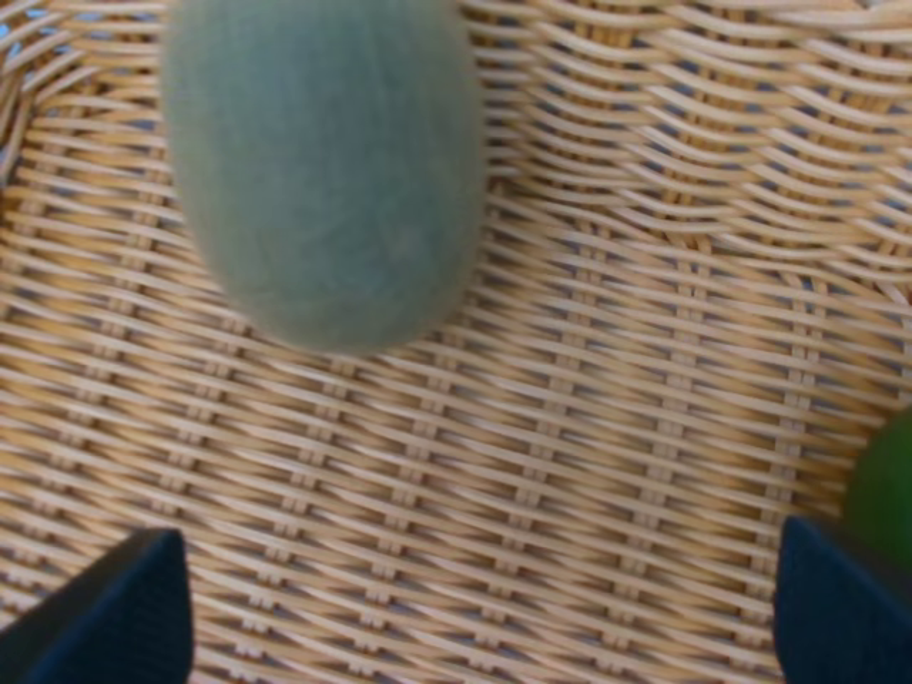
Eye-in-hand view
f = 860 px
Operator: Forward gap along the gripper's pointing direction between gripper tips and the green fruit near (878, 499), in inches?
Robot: Close to 1.9 in.
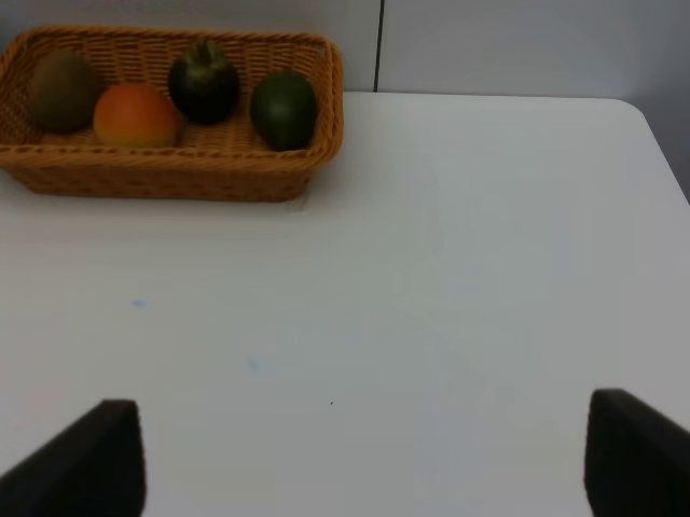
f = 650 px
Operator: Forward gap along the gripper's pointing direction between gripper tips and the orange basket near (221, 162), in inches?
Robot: Close to 14.8 in.
